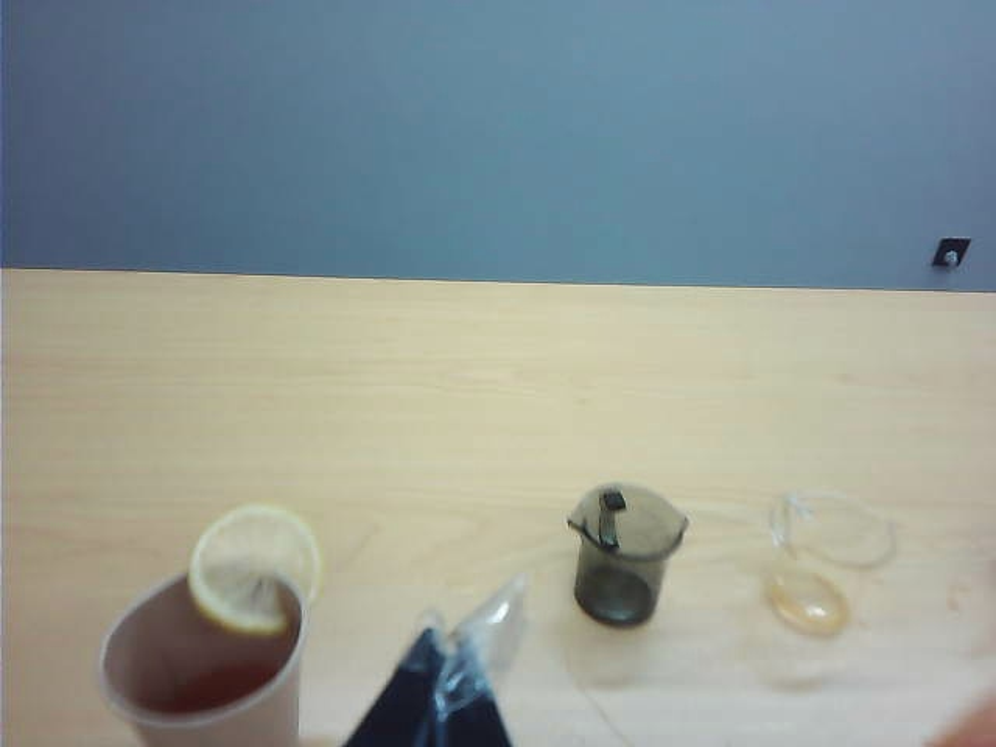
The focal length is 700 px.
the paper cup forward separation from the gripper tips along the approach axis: 0.14 m
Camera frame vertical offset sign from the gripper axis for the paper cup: Down
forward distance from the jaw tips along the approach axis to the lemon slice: 0.16 m
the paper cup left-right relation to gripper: Left
